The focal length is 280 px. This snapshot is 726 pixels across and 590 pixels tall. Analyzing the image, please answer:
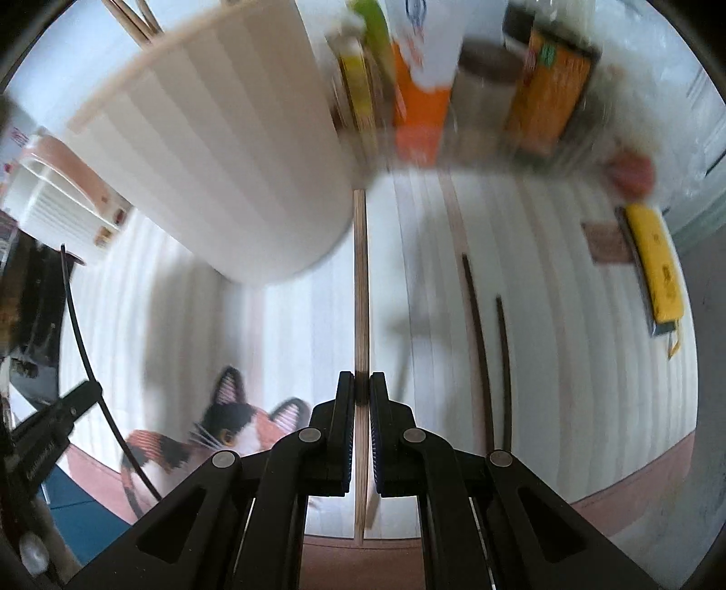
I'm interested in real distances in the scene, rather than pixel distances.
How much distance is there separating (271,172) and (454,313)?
0.17m

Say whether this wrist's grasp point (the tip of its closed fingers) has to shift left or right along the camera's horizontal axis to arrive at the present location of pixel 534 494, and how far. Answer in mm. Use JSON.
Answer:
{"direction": "right", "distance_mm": 41}

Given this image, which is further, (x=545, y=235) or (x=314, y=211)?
(x=545, y=235)

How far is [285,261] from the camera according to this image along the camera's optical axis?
20.9 centimetres

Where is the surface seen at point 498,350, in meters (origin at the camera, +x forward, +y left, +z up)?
(0.209, -0.112, -0.036)

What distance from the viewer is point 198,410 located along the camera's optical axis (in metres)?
0.21

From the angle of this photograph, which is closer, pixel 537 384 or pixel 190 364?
pixel 537 384

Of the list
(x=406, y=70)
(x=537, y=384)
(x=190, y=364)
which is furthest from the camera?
(x=190, y=364)

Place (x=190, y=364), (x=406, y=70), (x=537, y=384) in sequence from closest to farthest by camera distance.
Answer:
(x=406, y=70), (x=537, y=384), (x=190, y=364)

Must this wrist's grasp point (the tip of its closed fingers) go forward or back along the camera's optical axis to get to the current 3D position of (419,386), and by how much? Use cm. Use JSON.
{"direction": "forward", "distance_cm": 8.0}

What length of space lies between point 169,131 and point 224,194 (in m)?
0.05

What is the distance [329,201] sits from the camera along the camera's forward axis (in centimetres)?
19.3

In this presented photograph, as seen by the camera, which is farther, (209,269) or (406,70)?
(209,269)

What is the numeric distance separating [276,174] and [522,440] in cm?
26.3

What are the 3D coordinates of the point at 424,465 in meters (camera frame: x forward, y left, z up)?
(0.063, -0.016, -0.041)

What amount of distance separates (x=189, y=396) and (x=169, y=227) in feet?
0.52

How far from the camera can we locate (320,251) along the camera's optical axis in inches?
8.70

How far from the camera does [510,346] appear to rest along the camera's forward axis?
208 millimetres

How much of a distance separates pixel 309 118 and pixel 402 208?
5.54 inches

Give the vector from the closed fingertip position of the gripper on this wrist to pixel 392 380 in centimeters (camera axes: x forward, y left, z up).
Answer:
(8.4, -2.2, -2.1)

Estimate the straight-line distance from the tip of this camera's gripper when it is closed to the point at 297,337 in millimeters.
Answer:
101

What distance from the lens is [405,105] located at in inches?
7.45

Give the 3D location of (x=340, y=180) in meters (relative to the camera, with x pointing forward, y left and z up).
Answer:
(0.199, 0.016, 0.096)

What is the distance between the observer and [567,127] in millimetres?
175

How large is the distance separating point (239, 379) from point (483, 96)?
31.4cm

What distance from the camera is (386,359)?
8.56 inches

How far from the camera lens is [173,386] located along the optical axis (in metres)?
0.22
